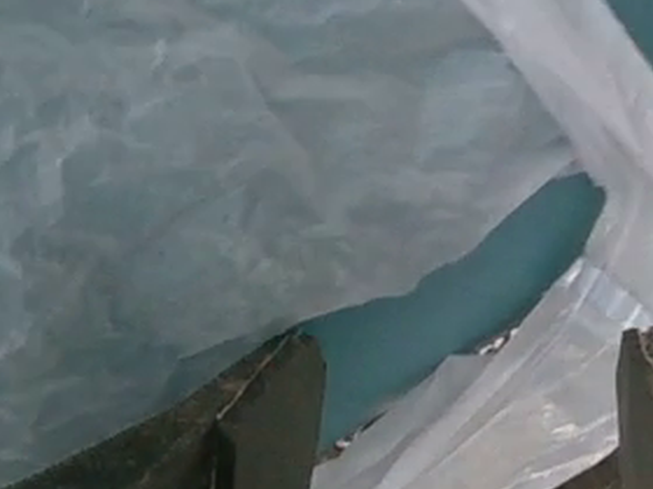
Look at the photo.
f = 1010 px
the point at (117, 98) distance from lens:
0.12 metres
the point at (103, 66) distance from lens:
0.12 metres
the point at (276, 450) distance from lens:
0.13 metres
the point at (155, 108) distance from lens:
0.13 metres
the point at (19, 455) distance from lens:
0.12 metres
the point at (297, 343) distance from lens:
0.14 metres
the point at (211, 471) distance from viewpoint:
0.10 metres
